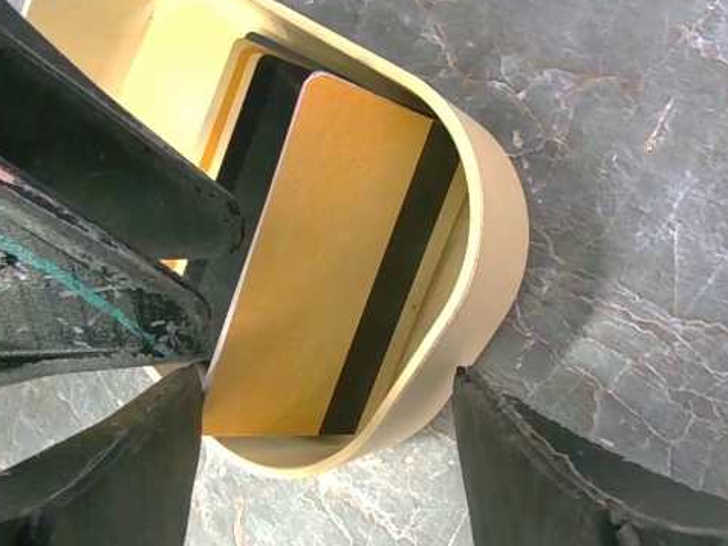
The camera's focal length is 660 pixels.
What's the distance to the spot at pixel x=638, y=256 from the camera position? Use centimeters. Roughly 15.8 centimeters
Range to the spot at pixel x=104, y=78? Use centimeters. Roughly 25.6 centimeters
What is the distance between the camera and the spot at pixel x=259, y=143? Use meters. Roughly 0.177 meters
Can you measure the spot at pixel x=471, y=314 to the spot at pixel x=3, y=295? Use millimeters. Roughly 90 millimeters
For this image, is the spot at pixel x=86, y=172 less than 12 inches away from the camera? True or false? True
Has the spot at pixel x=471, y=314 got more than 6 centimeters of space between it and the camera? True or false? True
